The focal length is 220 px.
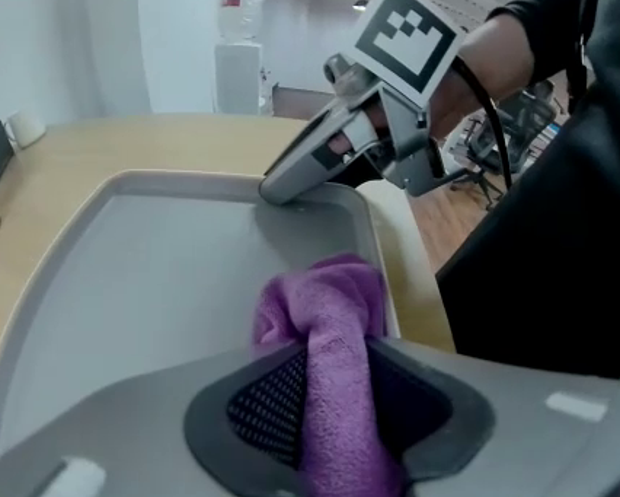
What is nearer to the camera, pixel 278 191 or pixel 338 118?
pixel 338 118

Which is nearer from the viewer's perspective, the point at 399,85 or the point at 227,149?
the point at 399,85

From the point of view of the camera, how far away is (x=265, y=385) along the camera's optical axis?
0.07m

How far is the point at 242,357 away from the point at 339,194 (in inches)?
6.37

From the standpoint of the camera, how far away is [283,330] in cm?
11.6

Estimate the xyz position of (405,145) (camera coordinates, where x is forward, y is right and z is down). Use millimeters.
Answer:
(129, 63, -70)

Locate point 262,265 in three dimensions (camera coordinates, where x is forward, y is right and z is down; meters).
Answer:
(0.160, -0.035, 0.013)

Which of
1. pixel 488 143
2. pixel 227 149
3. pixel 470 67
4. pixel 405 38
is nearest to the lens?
pixel 405 38

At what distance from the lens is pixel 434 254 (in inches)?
52.62

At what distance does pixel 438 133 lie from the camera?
15.1 centimetres

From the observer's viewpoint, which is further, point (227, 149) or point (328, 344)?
point (227, 149)

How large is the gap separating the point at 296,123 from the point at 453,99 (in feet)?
0.98

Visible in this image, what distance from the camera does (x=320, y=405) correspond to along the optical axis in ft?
0.27

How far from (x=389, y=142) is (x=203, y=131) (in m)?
0.32

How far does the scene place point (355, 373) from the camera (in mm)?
87

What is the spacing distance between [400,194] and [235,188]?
199 millimetres

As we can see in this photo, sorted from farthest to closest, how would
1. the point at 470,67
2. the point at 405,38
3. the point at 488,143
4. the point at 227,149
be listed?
the point at 488,143 > the point at 227,149 > the point at 470,67 > the point at 405,38

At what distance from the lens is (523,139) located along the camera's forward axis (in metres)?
1.35

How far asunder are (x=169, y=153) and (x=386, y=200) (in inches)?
11.93

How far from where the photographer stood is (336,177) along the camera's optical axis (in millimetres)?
198

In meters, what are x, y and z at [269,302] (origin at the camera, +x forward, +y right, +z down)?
(0.122, -0.023, 0.030)

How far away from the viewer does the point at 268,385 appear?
0.07 m

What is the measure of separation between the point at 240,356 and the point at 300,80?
14.583ft
